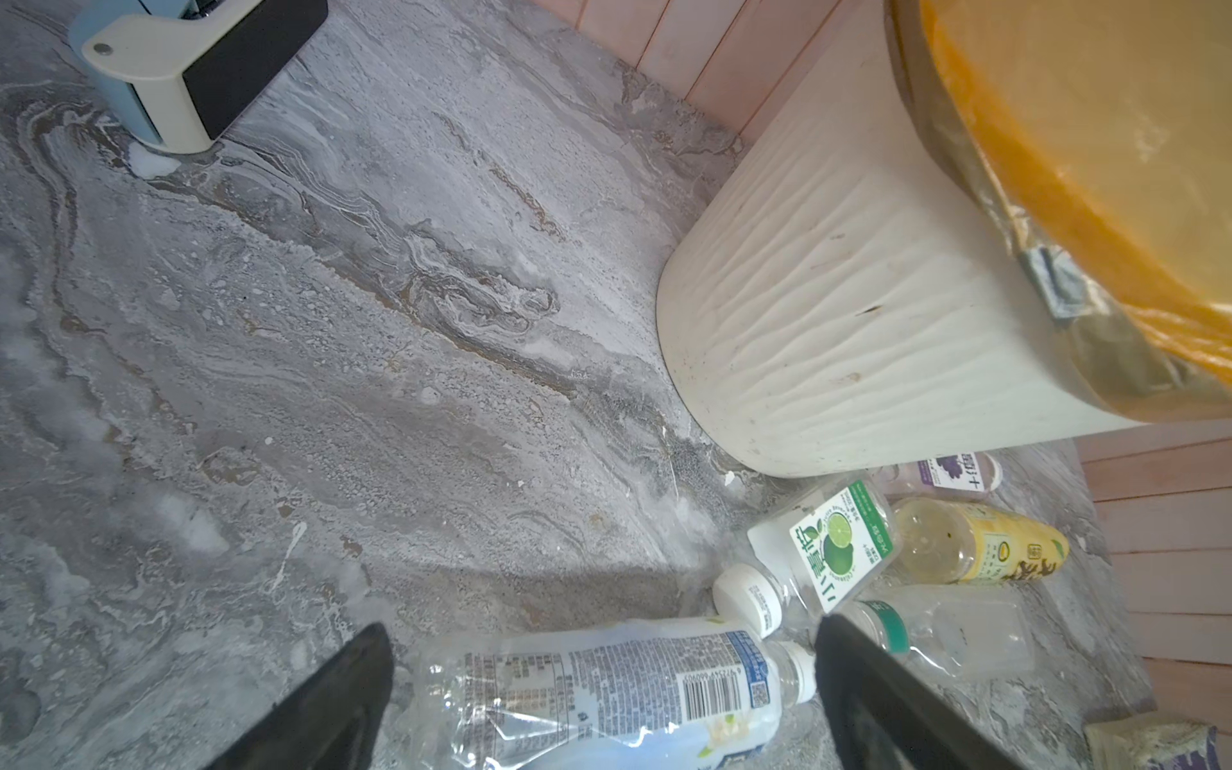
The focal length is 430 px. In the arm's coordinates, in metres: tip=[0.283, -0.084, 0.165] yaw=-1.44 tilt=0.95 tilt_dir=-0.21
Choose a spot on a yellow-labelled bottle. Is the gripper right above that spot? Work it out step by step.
Yellow-labelled bottle: at (964, 541)
Where the gripper would land: (473, 620)
Error right in the image ~ 0.346 m
Error up in the image ~ 0.043 m
Image right, in the arm's axes = (cos(yaw), sin(yaw)) = (cos(-1.44), sin(-1.44)) = (0.130, -0.991)
Image up, in the arm's axes = (-sin(yaw), cos(yaw)) = (0.991, 0.130)
Move = error right * image right + error up * image up = 0.346 * (0.130, -0.991) + 0.043 * (0.991, 0.130) = (0.088, -0.337) m
New position = tip + move = (0.283, -0.084) + (0.088, -0.337) = (0.371, -0.421) m
Length of the move = sqrt(0.088**2 + (-0.337)**2) = 0.348 m
Lined up (within 0.02 m)? 0.348 >= 0.02, so no
